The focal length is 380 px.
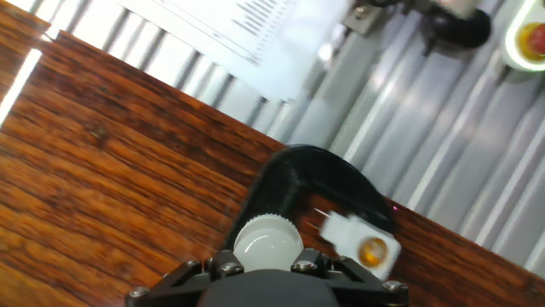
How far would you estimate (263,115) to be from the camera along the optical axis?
15.37 inches

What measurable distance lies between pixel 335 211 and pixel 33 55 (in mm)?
337

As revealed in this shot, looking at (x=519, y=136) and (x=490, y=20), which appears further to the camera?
(x=519, y=136)

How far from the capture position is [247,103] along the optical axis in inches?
15.36

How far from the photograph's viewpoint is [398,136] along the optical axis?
394mm

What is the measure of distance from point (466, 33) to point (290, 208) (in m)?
0.24

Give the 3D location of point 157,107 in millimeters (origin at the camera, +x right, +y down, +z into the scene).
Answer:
(-117, -42, 386)

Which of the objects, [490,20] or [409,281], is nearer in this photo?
[490,20]

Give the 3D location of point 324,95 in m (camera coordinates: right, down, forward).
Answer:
(0.051, -0.055, 0.391)

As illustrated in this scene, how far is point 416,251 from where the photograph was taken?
39.5cm

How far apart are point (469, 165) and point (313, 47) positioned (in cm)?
20.0

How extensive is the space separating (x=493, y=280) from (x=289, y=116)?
0.27 m

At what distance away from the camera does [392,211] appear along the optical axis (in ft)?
1.29

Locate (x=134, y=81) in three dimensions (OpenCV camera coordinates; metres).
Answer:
(-0.140, -0.068, 0.385)

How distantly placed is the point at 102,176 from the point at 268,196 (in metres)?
0.17

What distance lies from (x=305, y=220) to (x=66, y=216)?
0.24m

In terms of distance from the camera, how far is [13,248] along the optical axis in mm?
386

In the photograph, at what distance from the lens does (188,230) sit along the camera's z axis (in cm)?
38.9

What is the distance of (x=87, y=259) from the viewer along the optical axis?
0.39 m

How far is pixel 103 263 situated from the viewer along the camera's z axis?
1.273 ft
